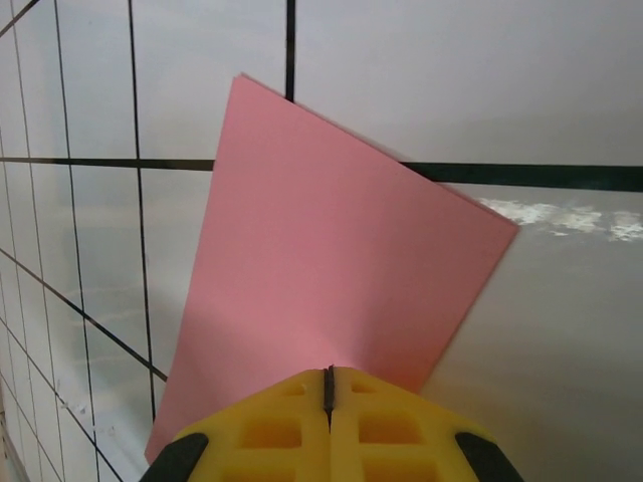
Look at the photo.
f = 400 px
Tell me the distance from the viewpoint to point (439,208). 8.4 centimetres
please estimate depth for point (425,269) 8.8 centimetres
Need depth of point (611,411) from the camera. 6.7 centimetres
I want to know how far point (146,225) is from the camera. 18.1 centimetres
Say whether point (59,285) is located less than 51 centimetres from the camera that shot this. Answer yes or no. Yes
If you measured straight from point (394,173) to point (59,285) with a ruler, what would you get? 29.9 centimetres
